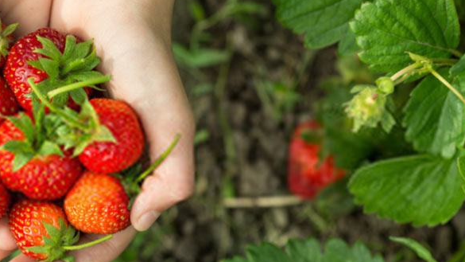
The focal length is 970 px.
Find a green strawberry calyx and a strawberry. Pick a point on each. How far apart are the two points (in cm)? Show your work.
Green strawberry calyx: at (62, 243), depth ≈ 46.0 cm
Strawberry: at (106, 198), depth ≈ 45.7 cm
Difference across the image ≈ 3.0 cm
Depth difference = 46.0 - 45.7 = 0.3 cm
Straight-line distance = √(difference across the image² + depth difference²) = √(3.0² + 0.3²) = 3.0 cm
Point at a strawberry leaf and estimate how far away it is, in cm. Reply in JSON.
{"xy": [410, 189], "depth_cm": 47.9}
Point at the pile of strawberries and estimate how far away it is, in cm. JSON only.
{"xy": [31, 140], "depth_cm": 45.1}
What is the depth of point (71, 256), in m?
0.464
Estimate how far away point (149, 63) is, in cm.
47.7
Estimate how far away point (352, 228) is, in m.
0.633
